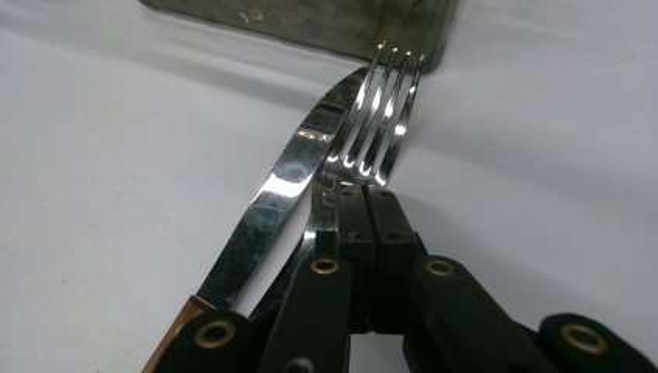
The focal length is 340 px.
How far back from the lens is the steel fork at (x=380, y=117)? 0.120 m
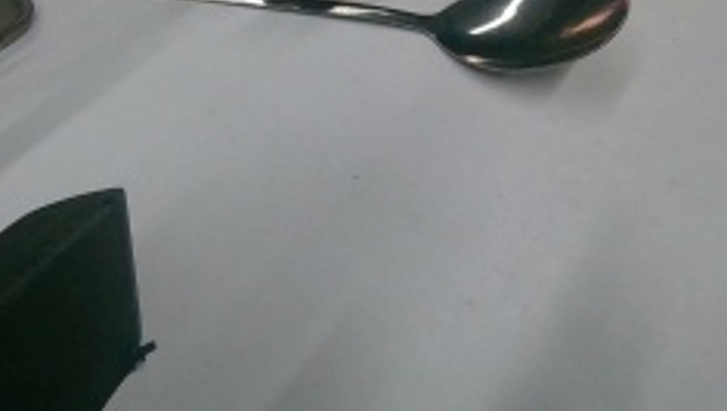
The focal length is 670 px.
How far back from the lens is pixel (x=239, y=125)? 0.164 m
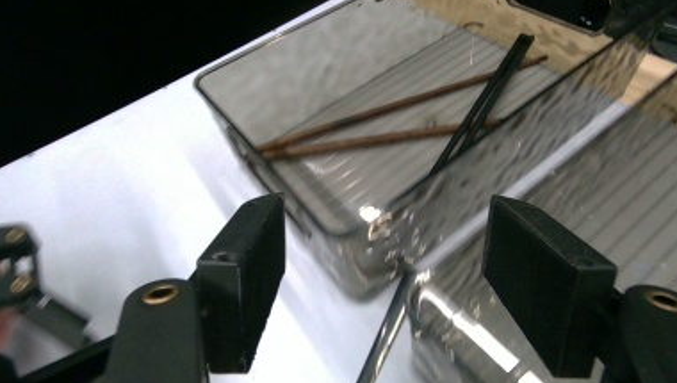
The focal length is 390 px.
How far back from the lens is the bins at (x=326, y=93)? 0.310 m
